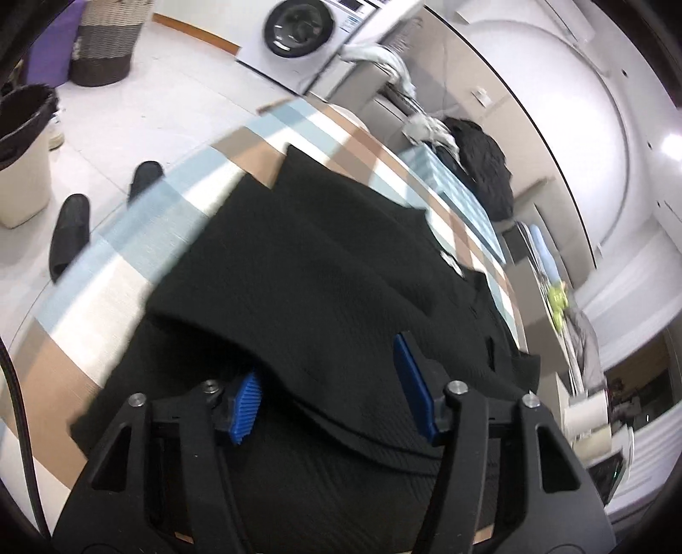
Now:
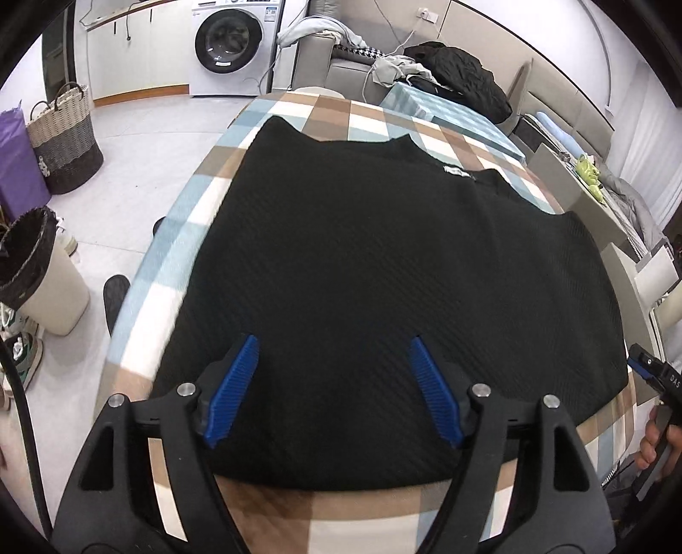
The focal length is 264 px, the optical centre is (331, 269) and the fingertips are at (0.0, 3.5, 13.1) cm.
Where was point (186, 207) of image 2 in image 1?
[188, 178]
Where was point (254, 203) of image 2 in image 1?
[262, 213]
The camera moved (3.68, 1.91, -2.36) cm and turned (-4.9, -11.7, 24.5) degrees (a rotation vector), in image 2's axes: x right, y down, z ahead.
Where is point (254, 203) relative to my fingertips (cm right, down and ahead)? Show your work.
Match in image 1: (262, 213)
Lens distortion: small
With the camera's turn undone = (262, 213) rotated by (4.9, 11.7, -24.5) degrees = (294, 214)
Shift in x = 294 - 254 = 40 px
Pixels from centre = 294 - 331 = -37 px
Depth = (focal length · move right - pixels from centre · move ahead) / shift = (264 · 3.68 - (-37) · (-2.36)) / 40 = (971.52 - 87.32) / 40 = 884.2 / 40 = 22.1 cm
Right of the camera ≈ -6.9 cm
Down from the camera ≈ -5.8 cm
From the fingertips = (right, down, depth) - fingertips = (-6.9, -5.8, 22.1) - (0.0, 3.5, 13.1) = (-6.9, -9.3, 9.0) cm
If I closed now, would that point be between the fingertips? no
